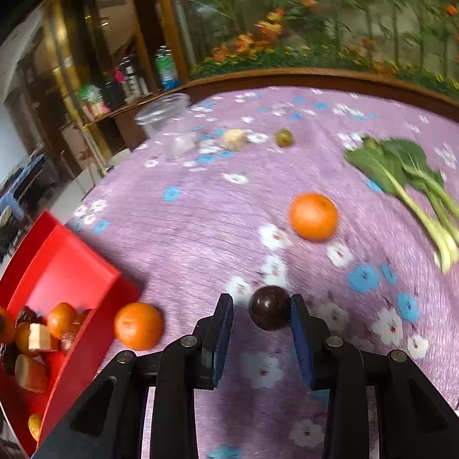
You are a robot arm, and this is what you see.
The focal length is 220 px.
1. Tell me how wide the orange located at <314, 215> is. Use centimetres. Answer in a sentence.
Side to side, the width of the orange located at <314, 215> is about 3.5 cm.
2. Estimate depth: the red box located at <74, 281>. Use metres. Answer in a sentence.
The camera is separated from the red box located at <74, 281> by 0.158 m.
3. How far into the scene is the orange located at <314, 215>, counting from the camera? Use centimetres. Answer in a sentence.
Along the camera's viewing axis, the orange located at <314, 215> is 14.1 cm out.
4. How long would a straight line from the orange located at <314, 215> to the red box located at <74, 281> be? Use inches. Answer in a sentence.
Measured point to point, the orange located at <314, 215> and the red box located at <74, 281> are 9.1 in apart.
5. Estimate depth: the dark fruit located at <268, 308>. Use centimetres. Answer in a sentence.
The distance between the lens and the dark fruit located at <268, 308> is 11.5 cm.
